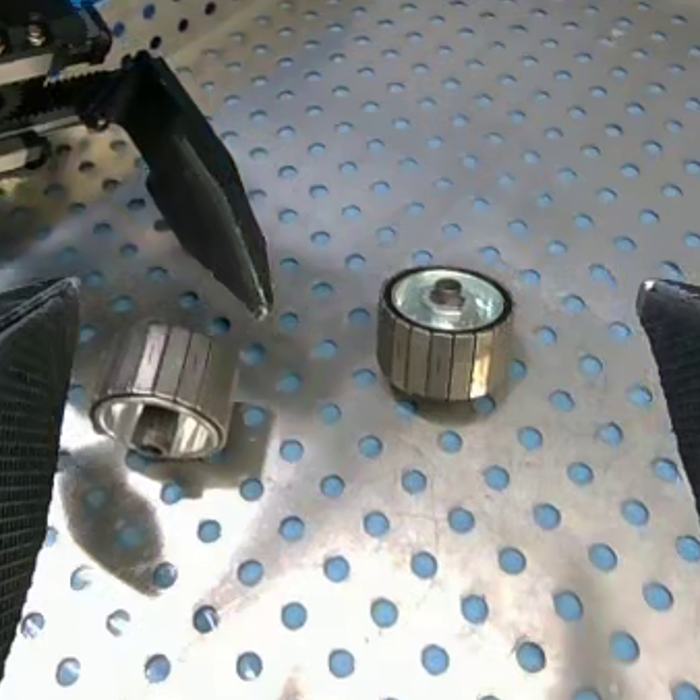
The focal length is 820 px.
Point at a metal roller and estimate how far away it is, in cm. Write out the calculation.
Position in the image: (442, 317)
Endpoints: (377, 335), (508, 335)
Apparent size = 508 − 377 = 131 px
Physical size ≈ 3.3 cm
Distance from the camera = focal length × physical size ÷ apparent size = 820 × 3.3 ÷ 131 = 20.7 cm
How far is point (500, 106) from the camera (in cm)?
29.5
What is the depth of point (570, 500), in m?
0.20
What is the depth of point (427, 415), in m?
0.22
